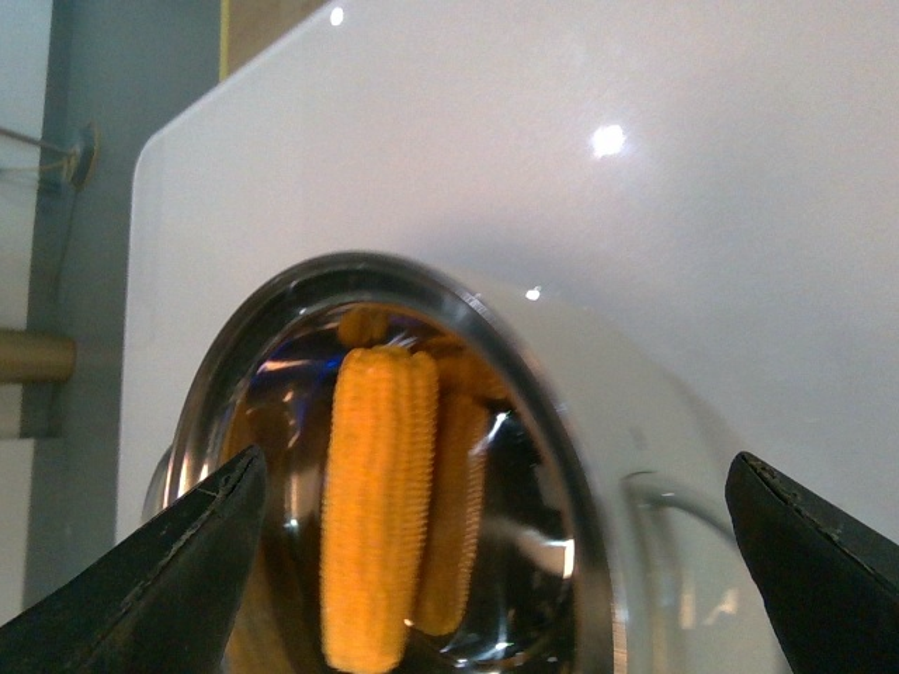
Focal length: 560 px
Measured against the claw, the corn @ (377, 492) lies left.
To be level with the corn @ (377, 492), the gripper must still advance 11.7 cm.
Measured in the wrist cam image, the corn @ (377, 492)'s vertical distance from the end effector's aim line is 12.3 cm down.
